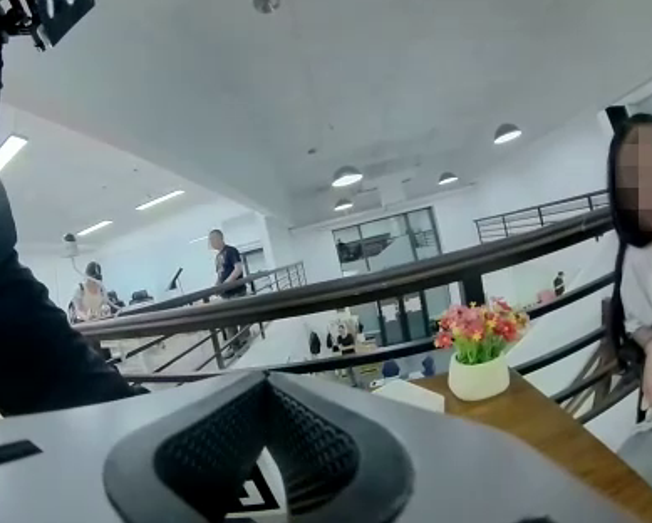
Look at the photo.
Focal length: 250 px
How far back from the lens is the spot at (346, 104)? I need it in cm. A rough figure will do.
395 cm
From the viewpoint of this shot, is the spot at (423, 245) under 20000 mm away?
Yes
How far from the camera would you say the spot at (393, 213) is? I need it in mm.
7654 mm
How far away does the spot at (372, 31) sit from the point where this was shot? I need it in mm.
2466 mm
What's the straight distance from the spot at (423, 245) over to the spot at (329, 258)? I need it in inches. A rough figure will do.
113 in
